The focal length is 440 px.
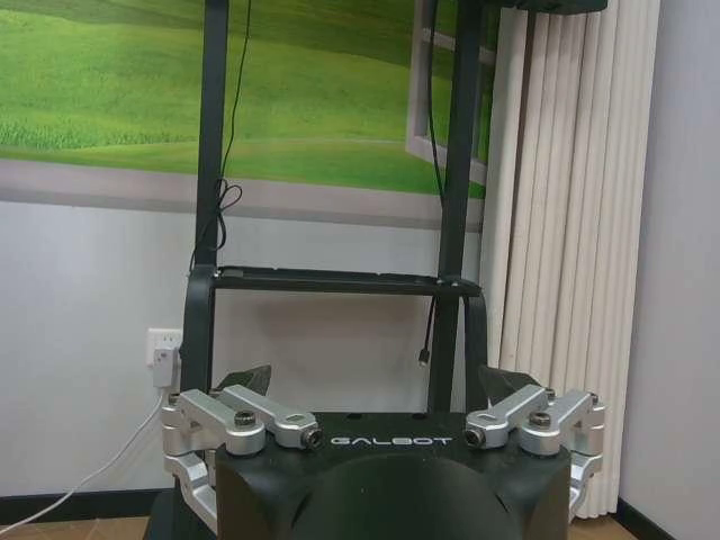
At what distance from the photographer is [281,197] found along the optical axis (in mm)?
986

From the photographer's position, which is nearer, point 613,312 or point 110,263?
point 110,263

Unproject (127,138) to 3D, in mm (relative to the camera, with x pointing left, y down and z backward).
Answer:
(472, -281, -910)

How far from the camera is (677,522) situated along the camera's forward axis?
0.947m

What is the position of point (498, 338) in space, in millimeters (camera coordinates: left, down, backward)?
(-322, 144, -981)

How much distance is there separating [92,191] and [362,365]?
0.703m

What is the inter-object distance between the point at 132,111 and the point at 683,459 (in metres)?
1.380

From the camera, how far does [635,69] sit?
977 mm

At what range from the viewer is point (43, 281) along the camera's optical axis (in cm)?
90.5

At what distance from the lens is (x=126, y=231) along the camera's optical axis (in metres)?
0.927

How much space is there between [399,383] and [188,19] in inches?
37.03

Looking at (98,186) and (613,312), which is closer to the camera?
(98,186)

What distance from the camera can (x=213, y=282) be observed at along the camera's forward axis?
0.698m

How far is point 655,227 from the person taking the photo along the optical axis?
40.00 inches

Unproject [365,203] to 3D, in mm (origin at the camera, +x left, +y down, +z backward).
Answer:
(-24, -165, -1025)

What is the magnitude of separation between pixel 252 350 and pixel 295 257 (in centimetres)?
23.5

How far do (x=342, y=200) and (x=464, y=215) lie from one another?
275mm

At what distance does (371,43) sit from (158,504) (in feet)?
3.593

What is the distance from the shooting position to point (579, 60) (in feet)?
3.132

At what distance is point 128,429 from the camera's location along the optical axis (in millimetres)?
969
